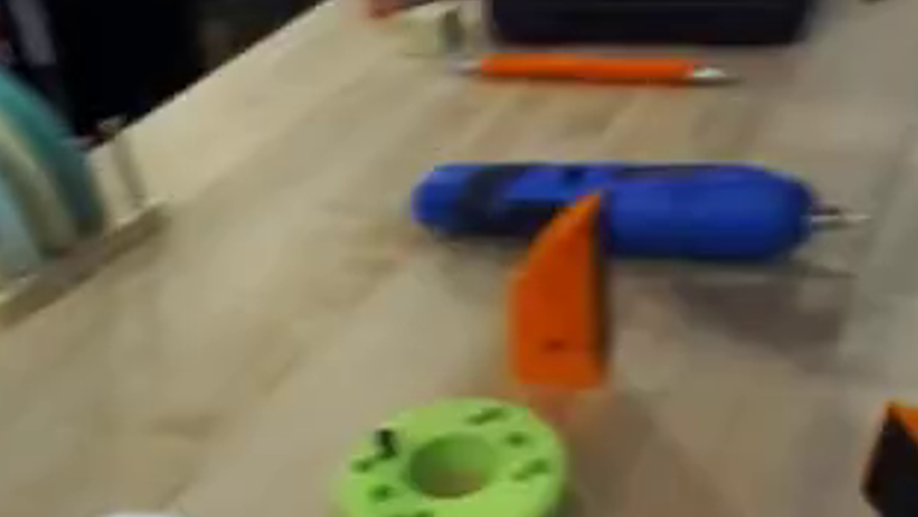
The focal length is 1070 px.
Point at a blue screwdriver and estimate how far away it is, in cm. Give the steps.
Pixel: (686, 211)
Edges: (414, 206), (859, 217)
Size in the image = √((859 - 414)² + (217 - 206)²) = 445 px
Real size ≈ 22.8 cm
Distance from the camera = focal length · real size / size in the image = 1070 · 22.8 / 445 = 54.8 cm
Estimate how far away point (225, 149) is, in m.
0.76
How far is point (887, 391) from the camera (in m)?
0.44
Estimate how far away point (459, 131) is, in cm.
72.2
